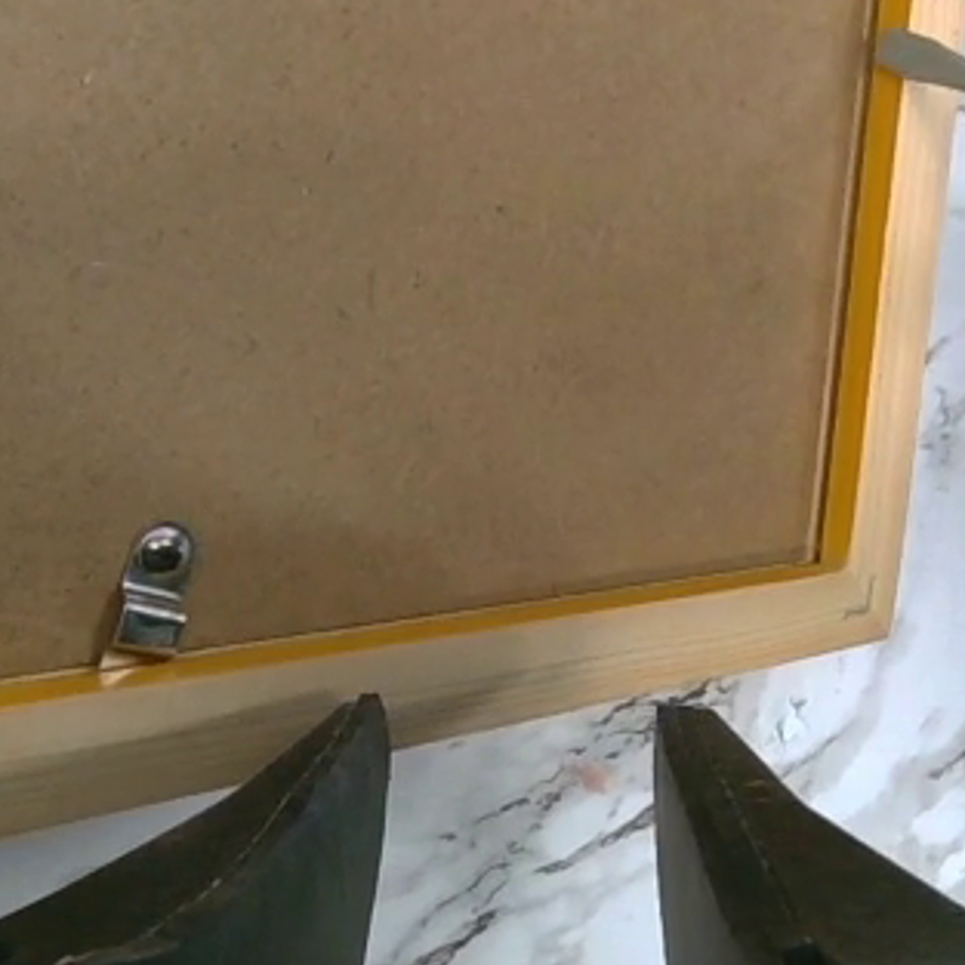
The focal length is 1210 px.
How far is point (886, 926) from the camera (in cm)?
8.0
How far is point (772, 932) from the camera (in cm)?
7.9
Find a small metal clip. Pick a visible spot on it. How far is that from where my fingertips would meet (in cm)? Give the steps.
Where the fingertips would meet: pixel (526, 737), depth ≈ 14.9 cm
Small metal clip: pixel (155, 578), depth ≈ 14.0 cm
Forward = object depth - fingertip depth = 14.0 - 14.9 = -0.9 cm
Right of the fingertips ≈ -4.3 cm
Down from the fingertips ≈ -2.0 cm
Distance = sqrt(forward^2 + right^2 + down^2) = sqrt((-0.9)^2 + (-4.3)^2 + (-2.0)^2) = 4.8 cm
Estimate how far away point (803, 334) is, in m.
0.20
